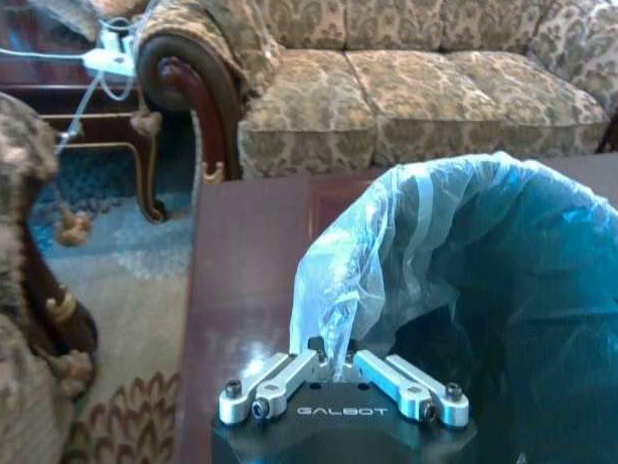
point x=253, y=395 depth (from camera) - 5.4 inches
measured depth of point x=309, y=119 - 47.7 inches
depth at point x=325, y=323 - 7.7 inches
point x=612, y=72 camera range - 55.0 inches
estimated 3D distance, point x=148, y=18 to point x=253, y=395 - 48.3 inches
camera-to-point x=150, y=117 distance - 45.9 inches
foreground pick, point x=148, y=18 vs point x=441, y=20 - point x=148, y=18
